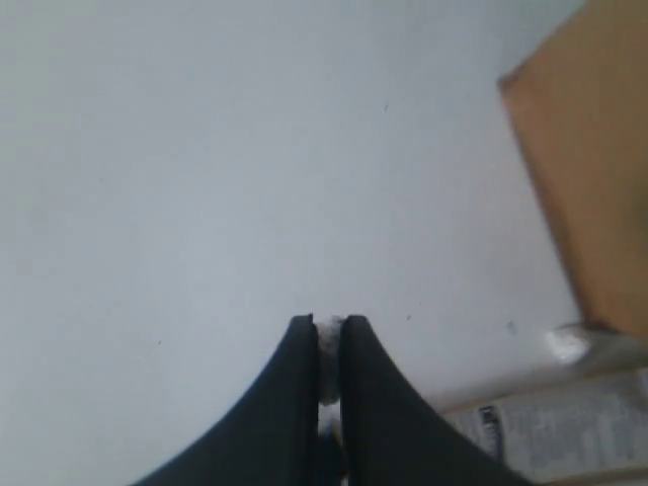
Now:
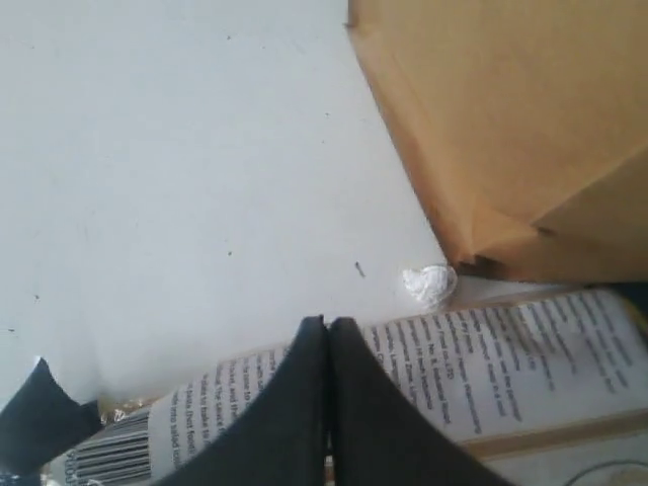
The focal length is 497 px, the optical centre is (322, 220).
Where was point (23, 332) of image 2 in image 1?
hidden
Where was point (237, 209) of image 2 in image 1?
[406, 279]
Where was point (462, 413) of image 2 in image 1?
[598, 456]
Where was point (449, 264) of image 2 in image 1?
[585, 320]
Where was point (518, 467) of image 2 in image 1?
out of view
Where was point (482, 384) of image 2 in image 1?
[613, 435]
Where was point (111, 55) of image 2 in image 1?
[276, 135]
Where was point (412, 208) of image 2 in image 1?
[551, 273]
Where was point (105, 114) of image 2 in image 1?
[285, 197]
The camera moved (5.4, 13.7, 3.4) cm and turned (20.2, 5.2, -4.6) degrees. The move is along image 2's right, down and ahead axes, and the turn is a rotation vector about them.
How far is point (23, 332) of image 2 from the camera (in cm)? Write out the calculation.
In image 1: hidden, so can't triangulate
Depth ≈ 20.1 cm
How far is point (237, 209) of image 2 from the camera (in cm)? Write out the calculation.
In image 1: (406, 279)
Lens distortion: small
Corrected for the turn = (406, 279) rotated by (-20.2, -5.2, 4.6) degrees = (354, 477)
Parallax in y = 477 - 209 = 268 px
Pixels from centre = 477 - 220 = 257 px
Depth = (focal length * move down - pixels from centre * move ahead) / parallax = (497 * 13.7 - 257 * 3.4) / 268 = (6808.9 - 873.8) / 268 = 5935.1 / 268 = 22.1 cm
